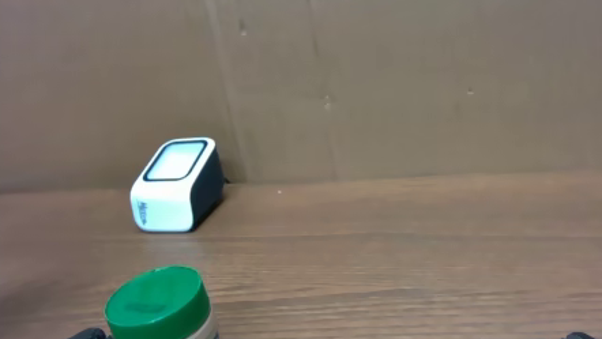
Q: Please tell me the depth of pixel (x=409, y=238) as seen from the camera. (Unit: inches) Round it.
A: 19 in
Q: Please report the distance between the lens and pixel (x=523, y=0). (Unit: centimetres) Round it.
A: 50 cm
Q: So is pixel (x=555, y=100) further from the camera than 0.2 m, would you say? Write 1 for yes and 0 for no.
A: 1
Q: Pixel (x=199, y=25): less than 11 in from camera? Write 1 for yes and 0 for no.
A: 0
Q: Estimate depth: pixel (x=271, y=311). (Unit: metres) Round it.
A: 0.40 m
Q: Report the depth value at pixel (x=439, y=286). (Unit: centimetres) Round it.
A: 39 cm
